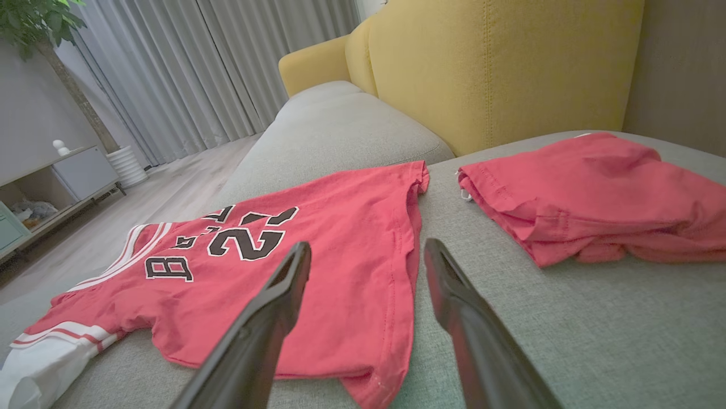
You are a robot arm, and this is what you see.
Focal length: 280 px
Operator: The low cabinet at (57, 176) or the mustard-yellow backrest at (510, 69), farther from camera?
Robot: low cabinet
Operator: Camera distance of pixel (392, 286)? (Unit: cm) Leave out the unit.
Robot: 20.1
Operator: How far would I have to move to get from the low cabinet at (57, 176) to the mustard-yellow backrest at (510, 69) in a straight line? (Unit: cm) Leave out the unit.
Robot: 290.5
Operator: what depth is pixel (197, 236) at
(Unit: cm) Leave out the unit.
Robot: 33.1
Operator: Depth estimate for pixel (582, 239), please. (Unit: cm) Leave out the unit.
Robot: 16.8
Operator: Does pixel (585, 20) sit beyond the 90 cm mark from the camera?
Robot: No.
